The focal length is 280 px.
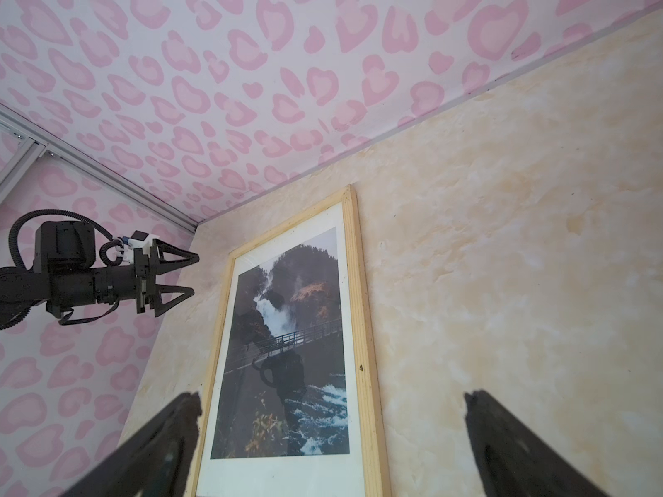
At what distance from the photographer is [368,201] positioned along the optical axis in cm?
47.9

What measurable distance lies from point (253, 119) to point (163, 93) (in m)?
0.18

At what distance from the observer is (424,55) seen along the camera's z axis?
43.5 centimetres

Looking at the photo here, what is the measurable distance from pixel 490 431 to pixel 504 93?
0.47 meters

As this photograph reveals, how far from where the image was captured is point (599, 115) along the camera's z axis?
320 mm

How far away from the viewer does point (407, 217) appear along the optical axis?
0.41 metres

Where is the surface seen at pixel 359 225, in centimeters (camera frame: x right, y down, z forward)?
(4.7, -3.5, 46.7)

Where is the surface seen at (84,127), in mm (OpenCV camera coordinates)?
(-570, -262, 639)

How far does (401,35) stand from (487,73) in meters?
0.15

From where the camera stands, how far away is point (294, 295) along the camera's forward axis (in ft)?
1.59

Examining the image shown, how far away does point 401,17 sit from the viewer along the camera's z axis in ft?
1.31

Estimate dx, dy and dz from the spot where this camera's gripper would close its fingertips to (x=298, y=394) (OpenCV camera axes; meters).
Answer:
(-0.045, 0.144, 0.301)

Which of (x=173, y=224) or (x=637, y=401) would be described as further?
(x=173, y=224)

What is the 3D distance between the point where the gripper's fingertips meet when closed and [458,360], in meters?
0.25

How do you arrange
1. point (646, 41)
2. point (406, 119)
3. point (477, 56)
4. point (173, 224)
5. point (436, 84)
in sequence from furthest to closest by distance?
point (173, 224) > point (406, 119) > point (436, 84) > point (477, 56) > point (646, 41)

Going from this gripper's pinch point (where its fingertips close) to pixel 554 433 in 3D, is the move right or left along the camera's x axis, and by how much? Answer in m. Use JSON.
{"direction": "right", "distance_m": 0.189}

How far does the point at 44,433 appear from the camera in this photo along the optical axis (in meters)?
0.59

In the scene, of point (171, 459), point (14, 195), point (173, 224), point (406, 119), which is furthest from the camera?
point (173, 224)

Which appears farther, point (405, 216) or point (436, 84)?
point (436, 84)

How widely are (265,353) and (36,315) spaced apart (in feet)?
1.86

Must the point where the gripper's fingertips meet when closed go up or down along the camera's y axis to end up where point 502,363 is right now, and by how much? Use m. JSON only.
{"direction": "down", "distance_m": 0.055}

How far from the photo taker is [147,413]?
596 millimetres

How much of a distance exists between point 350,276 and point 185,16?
45.9 cm

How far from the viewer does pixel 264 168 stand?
0.68 m

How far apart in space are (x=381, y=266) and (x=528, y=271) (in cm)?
17.5

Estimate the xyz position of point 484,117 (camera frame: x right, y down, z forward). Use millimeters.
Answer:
(224, -180, 412)

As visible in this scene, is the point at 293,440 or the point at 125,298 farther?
the point at 125,298
